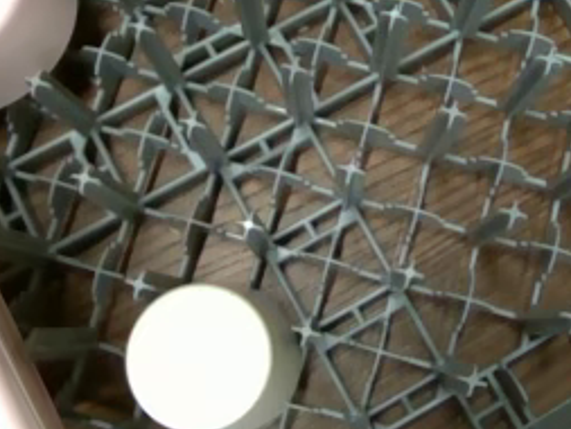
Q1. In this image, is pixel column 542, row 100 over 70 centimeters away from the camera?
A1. No

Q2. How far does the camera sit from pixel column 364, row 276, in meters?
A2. About 0.393 meters

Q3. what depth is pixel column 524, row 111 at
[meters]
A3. About 0.390 meters

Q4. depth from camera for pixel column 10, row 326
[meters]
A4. About 0.247 meters

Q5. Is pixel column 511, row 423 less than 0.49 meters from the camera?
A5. Yes

